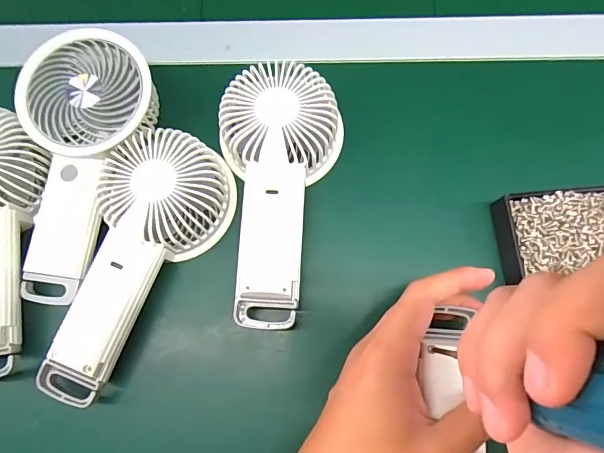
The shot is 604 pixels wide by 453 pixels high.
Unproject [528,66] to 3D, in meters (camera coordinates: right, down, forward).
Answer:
(0.191, -0.135, 0.353)

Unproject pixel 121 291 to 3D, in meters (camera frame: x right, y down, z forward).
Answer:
(-0.111, 0.040, 0.256)

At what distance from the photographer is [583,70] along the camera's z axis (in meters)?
0.35

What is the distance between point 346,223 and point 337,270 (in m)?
0.04

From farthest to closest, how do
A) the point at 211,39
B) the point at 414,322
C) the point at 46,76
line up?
1. the point at 211,39
2. the point at 46,76
3. the point at 414,322

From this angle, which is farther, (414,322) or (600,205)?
(600,205)

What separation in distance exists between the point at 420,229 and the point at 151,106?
233 millimetres

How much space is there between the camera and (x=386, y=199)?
34.5cm

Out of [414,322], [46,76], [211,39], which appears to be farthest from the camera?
[211,39]

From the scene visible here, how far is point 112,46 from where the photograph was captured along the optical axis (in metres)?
0.29

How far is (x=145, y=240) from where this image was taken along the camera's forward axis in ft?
0.86

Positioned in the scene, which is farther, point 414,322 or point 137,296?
point 137,296

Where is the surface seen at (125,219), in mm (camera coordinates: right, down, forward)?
(-111, -5, 262)

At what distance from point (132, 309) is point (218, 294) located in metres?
0.05

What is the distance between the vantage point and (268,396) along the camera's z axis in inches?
10.93

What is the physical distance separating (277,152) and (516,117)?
0.742 ft

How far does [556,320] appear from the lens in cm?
11.0

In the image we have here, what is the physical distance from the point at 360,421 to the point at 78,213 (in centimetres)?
21.8

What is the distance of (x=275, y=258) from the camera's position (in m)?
0.27

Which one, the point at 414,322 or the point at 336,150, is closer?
the point at 414,322

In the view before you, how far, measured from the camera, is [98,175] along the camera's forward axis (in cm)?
27.6

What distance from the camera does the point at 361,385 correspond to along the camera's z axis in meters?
0.21

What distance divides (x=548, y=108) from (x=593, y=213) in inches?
5.17
